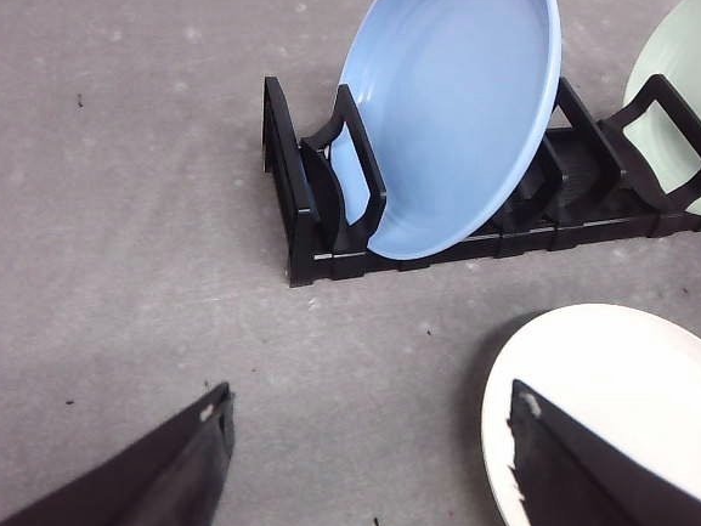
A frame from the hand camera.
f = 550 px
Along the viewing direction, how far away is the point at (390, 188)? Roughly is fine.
39 centimeters
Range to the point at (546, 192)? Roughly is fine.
38 centimeters
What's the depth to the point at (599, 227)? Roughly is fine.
42 centimeters
